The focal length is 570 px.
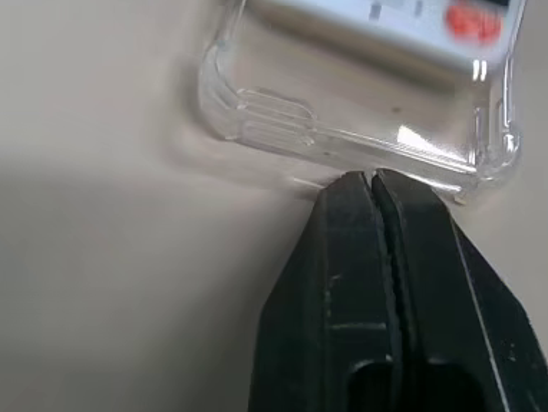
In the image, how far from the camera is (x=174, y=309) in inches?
3.60

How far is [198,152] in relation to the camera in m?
0.102

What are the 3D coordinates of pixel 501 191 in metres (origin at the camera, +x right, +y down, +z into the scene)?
(0.044, -0.003, 0.106)

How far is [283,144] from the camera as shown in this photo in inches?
4.06

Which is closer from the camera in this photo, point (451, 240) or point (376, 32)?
point (451, 240)

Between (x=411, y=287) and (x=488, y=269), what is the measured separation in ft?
0.038

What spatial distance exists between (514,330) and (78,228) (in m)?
0.067

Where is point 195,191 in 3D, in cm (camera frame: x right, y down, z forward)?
(-1.3, -0.3, 9.9)

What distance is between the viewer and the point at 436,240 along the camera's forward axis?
70 millimetres

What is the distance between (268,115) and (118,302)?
0.041 metres

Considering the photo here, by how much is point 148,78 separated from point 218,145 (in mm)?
19

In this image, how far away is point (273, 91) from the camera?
0.348 ft

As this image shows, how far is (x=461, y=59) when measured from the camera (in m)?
0.103

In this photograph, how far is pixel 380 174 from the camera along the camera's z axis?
0.092 m

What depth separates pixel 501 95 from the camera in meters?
0.112

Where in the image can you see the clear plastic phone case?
(287, 116)

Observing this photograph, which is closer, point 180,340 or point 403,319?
point 403,319

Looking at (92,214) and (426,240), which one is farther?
(92,214)
